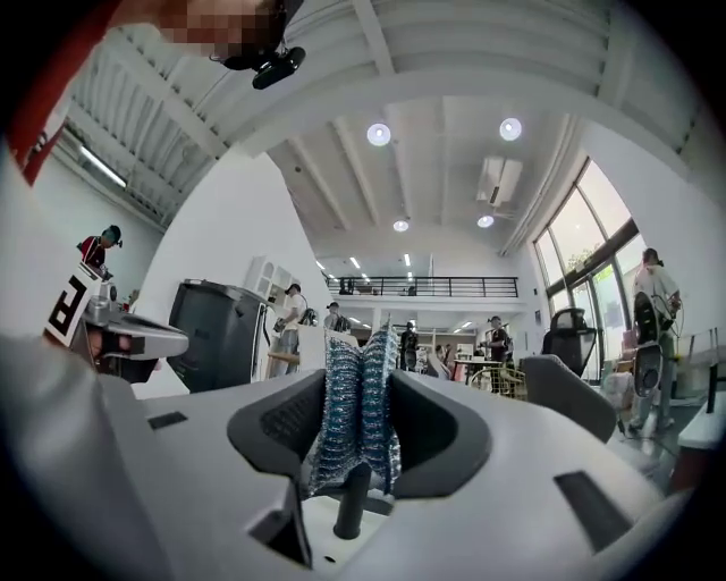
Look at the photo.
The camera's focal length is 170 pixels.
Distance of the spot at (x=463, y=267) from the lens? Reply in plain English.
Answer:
Estimated at 5.49 m.
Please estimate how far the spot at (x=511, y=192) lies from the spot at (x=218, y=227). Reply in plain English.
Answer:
Somewhere around 6.25 m.
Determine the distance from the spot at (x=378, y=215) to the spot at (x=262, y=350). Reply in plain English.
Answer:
About 6.58 m apart.
